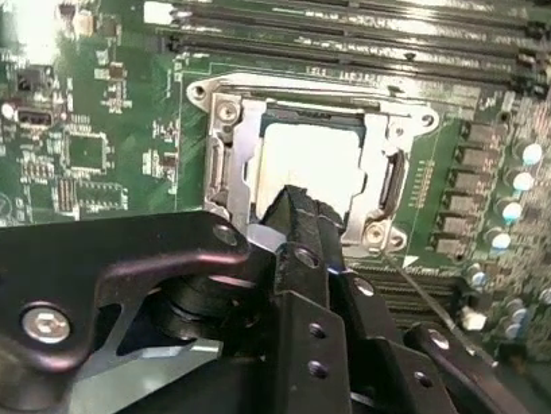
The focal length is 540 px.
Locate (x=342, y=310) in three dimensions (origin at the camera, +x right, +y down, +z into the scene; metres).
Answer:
(0.015, 0.023, 0.115)

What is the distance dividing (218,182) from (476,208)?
115mm

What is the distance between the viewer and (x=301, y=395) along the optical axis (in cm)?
7.2

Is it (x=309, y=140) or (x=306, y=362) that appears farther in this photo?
(x=309, y=140)

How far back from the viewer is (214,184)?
226 mm

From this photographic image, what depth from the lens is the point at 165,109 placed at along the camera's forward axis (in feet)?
0.719

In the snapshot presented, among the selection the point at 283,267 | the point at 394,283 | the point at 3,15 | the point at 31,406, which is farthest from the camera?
the point at 394,283

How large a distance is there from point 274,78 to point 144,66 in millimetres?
51

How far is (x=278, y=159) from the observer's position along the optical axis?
0.221 meters

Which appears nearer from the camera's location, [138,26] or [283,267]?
[283,267]

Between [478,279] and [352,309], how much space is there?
6.14 inches

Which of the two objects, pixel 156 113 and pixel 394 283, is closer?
pixel 156 113

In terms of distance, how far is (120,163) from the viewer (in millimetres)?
227

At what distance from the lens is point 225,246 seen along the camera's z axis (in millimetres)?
108

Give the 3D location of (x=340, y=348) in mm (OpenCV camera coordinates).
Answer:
(11, 24, 89)

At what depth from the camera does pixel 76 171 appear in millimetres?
228

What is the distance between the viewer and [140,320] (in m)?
0.104

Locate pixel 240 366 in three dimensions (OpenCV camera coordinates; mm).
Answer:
(-6, 25, 83)

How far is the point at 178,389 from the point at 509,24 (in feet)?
0.641

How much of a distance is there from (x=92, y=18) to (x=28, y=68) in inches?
1.30

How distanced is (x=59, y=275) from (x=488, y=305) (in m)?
0.212

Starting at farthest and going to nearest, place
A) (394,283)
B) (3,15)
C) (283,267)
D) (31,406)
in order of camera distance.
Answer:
(394,283) → (3,15) → (283,267) → (31,406)

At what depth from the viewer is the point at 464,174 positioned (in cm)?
22.9
